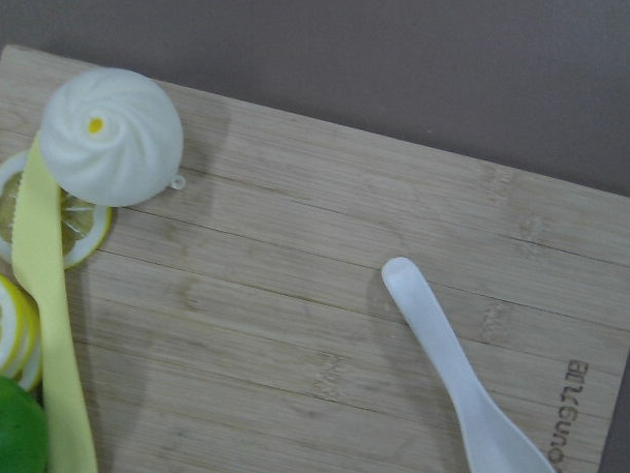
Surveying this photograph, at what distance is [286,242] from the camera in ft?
0.762

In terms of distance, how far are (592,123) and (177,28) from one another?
0.218 meters

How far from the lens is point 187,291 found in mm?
230

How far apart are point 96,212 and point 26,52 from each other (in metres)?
0.084

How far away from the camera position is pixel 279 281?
0.232 m

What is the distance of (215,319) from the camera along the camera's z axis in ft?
0.757

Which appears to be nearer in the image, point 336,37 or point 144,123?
point 144,123

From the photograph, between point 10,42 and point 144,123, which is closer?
point 144,123

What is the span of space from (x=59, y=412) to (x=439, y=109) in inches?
9.17

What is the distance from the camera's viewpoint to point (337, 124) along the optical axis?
233 millimetres

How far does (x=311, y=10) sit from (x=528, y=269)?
0.555 feet

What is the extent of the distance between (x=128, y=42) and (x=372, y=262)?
165mm

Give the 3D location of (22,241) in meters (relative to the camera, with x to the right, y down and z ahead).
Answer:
(-0.133, 0.002, 0.218)

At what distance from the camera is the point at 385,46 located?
0.247m

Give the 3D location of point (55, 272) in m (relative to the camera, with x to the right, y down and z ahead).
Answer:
(-0.118, 0.016, 0.218)

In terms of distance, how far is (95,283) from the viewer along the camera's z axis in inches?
8.98

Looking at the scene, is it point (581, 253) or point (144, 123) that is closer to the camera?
point (144, 123)

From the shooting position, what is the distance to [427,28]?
0.811ft

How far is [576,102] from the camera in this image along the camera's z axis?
0.249 metres

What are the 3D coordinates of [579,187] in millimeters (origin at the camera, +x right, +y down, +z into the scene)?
(131, -24, 238)
